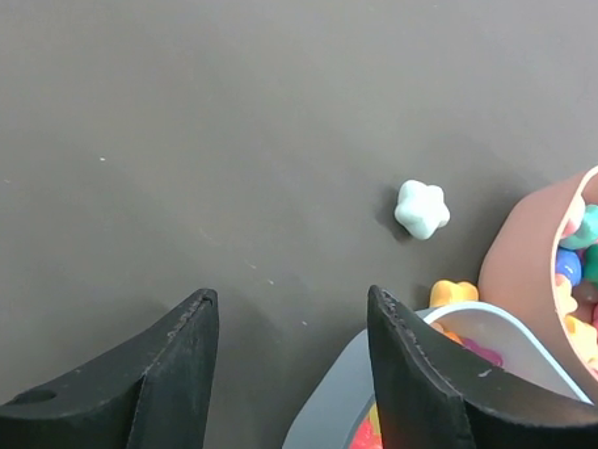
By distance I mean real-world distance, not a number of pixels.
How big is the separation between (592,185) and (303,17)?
14.5cm

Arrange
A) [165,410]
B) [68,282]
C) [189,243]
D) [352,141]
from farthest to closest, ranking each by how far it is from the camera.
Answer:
[352,141]
[189,243]
[68,282]
[165,410]

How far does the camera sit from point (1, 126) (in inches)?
6.01

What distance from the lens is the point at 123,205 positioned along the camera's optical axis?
0.535 ft

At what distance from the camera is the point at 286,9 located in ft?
0.706

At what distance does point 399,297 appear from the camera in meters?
0.203

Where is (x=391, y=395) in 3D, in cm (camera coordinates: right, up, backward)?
(2.1, -3.8, -11.4)

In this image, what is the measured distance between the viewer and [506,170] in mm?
253

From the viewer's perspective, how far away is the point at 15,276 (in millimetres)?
144

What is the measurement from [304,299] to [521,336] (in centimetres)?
7.3

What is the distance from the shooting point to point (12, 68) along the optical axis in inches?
6.24

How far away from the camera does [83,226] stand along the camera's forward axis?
6.14 inches

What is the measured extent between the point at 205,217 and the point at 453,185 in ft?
0.386

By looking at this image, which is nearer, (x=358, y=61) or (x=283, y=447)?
(x=283, y=447)

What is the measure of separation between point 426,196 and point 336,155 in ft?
0.130

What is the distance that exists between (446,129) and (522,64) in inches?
3.13

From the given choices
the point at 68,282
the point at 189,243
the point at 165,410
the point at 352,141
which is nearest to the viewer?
the point at 165,410

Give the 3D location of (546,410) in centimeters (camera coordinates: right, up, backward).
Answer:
(3.2, -2.4, -6.5)

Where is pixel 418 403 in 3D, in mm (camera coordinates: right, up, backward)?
(21, -31, -89)

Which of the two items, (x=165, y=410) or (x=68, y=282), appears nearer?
(x=165, y=410)

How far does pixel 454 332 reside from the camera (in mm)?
177

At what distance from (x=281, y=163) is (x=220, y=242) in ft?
0.132

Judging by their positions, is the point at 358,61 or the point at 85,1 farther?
the point at 358,61
